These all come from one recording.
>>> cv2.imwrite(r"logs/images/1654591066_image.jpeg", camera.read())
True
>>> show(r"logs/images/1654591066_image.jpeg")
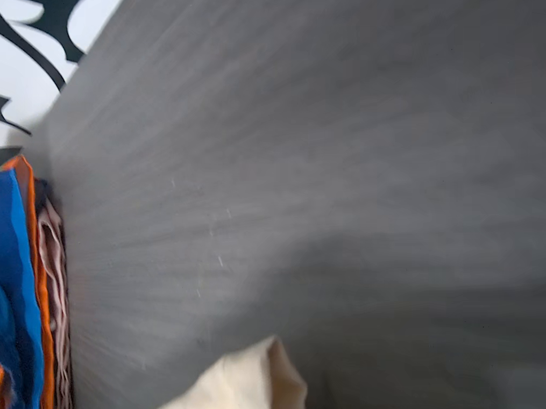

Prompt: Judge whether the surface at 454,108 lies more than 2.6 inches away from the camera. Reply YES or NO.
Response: YES

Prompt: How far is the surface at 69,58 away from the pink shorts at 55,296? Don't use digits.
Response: eight inches

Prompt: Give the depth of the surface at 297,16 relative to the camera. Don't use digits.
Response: five inches

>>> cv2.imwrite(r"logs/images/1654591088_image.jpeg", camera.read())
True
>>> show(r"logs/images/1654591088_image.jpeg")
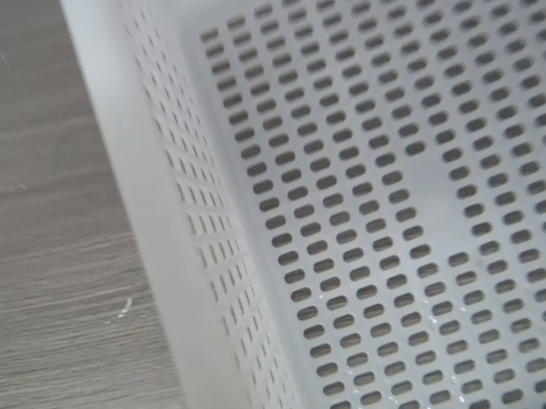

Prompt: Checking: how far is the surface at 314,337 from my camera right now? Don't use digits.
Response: eight inches

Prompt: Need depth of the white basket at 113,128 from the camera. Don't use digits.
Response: four inches

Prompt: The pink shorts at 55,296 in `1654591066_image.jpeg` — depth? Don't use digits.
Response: thirteen inches

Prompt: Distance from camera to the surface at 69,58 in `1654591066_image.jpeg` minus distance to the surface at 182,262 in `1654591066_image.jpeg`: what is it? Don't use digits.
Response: four inches

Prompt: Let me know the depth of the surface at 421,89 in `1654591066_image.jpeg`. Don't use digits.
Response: four inches

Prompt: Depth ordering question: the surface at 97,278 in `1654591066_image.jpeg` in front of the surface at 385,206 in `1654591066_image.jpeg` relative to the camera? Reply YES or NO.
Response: NO

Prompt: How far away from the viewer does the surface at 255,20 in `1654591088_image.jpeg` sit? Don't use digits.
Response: eight inches

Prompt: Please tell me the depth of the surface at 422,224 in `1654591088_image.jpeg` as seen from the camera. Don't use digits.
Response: eight inches

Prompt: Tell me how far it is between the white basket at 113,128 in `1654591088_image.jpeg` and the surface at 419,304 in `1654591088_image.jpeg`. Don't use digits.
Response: seven inches

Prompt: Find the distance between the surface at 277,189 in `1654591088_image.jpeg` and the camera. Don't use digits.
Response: eight inches

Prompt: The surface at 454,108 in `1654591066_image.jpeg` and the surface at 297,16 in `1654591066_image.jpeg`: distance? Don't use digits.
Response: two inches

